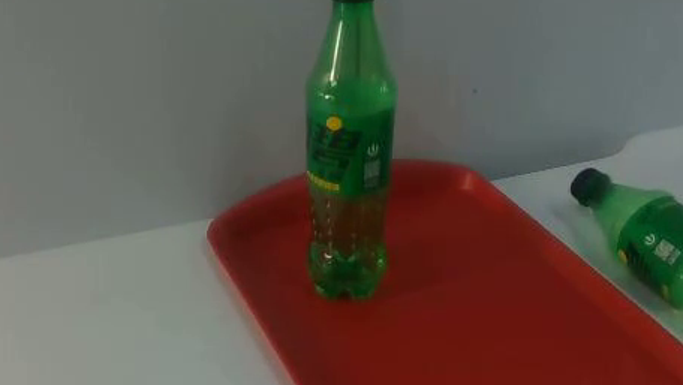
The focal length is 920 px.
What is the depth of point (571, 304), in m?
0.68
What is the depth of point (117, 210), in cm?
74.3
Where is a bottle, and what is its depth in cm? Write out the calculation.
Pixel: (349, 95)
Edges: (307, 130), (391, 130)
Apparent size = 391 - 307 = 84 px
Real size ≈ 5.5 cm
Depth = focal length * real size / apparent size = 920 * 5.5 / 84 = 60.2 cm
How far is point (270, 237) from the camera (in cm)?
76.0
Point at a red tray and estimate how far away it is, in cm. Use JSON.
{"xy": [496, 376], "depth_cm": 61.4}
